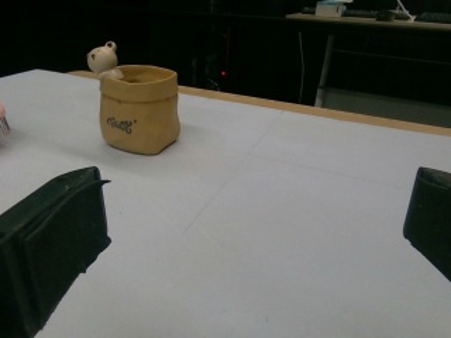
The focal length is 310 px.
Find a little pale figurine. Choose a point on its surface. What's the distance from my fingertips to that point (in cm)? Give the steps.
Where the fingertips would meet: pixel (253, 192), depth ≈ 11.2 cm
Little pale figurine: pixel (102, 58), depth ≈ 28.8 cm
Forward = object depth − fingertip depth = 28.8 − 11.2 = 17.6 cm
Right of the fingertips ≈ -12.8 cm
Down from the fingertips ≈ -11.4 cm
Straight-line distance = √(forward² + right² + down²) = √(17.6² + (-12.8)² + (-11.4)²) = 24.6 cm
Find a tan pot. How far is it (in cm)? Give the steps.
Pixel: (138, 121)
Edges: (100, 109), (176, 109)
Span in pixels = 176 − 100 = 76 px
Real span ≈ 7.7 cm
Depth = focal length × real span ÷ span in pixels = 310 × 7.7 ÷ 76 = 31.4 cm
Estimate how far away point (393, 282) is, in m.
0.191
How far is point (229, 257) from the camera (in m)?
0.205
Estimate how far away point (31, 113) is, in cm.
41.1
